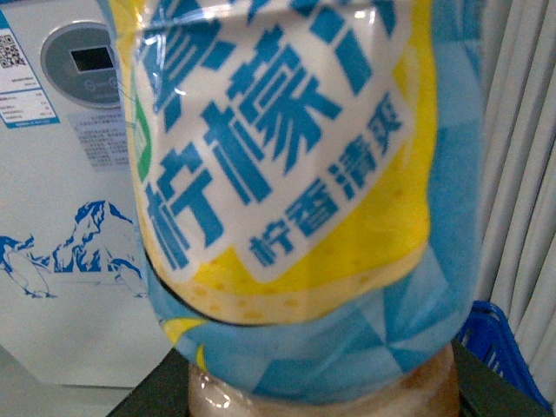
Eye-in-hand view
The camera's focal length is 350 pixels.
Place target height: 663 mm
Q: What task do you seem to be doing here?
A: Handling a packaged product
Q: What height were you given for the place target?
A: The place target height is 663 mm.
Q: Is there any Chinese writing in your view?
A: Yes, there is.
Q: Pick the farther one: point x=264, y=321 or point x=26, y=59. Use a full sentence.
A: Between point x=264, y=321 and point x=26, y=59, the object deeper in the scene is point x=26, y=59.
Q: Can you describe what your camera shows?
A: A blue, yellow and white package with Chinese lettering fills the middle of the view, with a white appliance-like panel bearing a blue mountain drawing behind it on the left, pale vertical folds on the right and something blue at the lower right.
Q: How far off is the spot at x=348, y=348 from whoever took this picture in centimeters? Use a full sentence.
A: The spot at x=348, y=348 appears at a camera distance of 7.0 centimeters.
